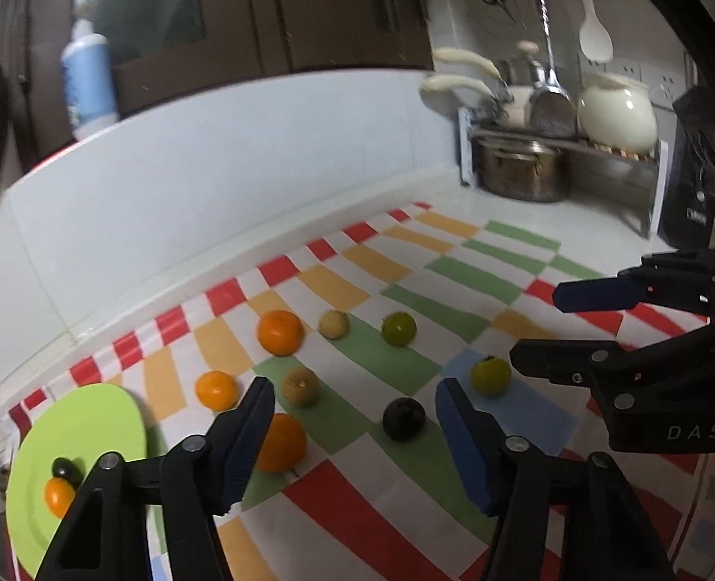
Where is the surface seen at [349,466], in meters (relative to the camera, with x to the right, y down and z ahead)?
(-0.005, 0.108, 0.172)

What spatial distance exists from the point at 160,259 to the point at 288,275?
16.2 cm

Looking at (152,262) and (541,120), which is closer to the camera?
(152,262)

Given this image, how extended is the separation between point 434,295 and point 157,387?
291mm

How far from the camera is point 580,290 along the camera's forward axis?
0.143m

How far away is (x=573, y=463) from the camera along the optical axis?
0.196 feet

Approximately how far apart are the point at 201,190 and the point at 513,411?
14.84 inches

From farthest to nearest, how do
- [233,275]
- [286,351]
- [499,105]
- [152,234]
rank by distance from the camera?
[499,105], [233,275], [152,234], [286,351]

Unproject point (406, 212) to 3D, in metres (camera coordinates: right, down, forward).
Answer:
(0.080, -0.126, 0.492)

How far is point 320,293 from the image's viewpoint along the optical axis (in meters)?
0.341

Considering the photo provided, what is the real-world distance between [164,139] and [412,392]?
0.352m

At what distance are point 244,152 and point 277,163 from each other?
48mm

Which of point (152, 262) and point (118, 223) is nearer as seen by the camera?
point (118, 223)

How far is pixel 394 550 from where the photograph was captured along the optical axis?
0.401 feet

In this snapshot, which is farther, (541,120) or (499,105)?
(499,105)

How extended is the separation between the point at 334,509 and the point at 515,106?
0.618 meters

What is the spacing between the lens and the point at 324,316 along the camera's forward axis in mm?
269

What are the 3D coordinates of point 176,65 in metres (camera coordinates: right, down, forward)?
(-0.236, -0.299, 0.281)

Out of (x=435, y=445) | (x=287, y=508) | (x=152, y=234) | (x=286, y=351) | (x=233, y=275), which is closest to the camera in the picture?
(x=287, y=508)

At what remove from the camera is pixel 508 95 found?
0.442 meters

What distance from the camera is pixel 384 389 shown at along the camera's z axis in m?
0.222

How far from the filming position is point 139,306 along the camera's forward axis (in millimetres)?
301

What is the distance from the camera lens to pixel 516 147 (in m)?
0.458
